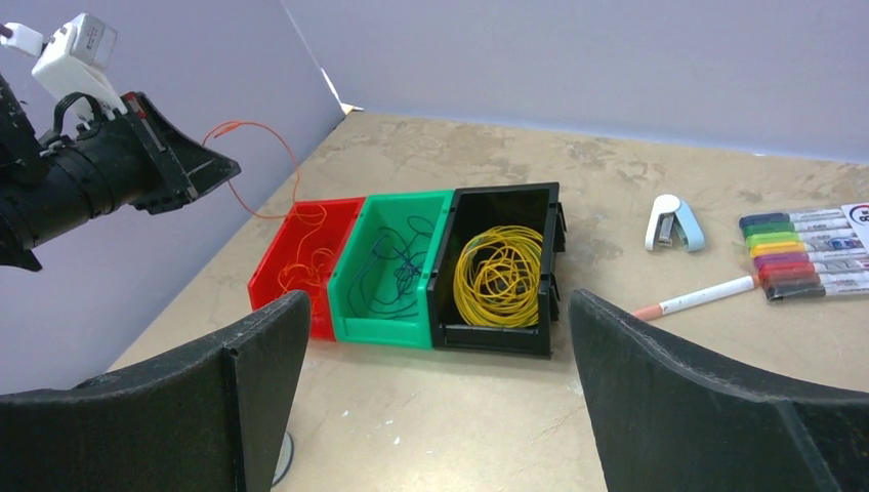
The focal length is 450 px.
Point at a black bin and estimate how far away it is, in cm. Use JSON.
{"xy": [487, 207], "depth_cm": 52.1}
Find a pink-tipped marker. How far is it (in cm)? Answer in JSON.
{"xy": [746, 282], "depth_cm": 41.4}
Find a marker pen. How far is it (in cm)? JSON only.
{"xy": [825, 214], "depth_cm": 42.8}
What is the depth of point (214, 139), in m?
0.747
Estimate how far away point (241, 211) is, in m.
0.816
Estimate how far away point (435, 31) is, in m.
0.648
